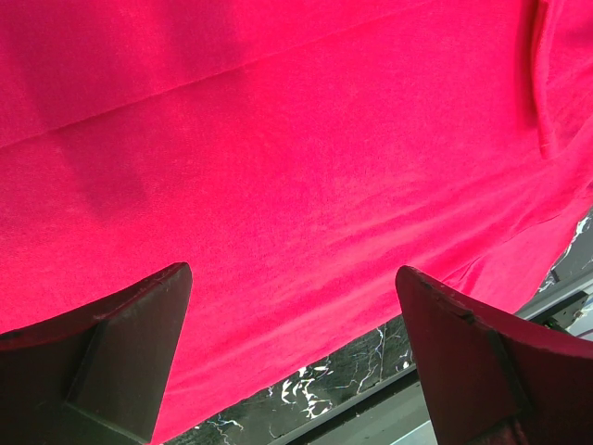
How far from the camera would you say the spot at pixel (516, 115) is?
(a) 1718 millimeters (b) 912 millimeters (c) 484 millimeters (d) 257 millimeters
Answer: (d)
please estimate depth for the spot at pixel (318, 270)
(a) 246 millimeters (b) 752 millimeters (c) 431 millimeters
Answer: (a)
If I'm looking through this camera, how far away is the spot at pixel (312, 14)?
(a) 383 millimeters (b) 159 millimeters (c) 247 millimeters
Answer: (b)
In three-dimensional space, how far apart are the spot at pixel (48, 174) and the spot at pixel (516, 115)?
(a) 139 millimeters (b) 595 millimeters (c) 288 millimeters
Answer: (c)
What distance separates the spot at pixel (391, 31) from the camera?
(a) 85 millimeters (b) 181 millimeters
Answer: (b)
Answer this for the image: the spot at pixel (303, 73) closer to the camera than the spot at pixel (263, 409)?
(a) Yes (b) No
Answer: (a)
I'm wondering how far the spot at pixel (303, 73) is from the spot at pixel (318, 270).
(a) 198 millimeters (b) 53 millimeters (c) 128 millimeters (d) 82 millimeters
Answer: (c)
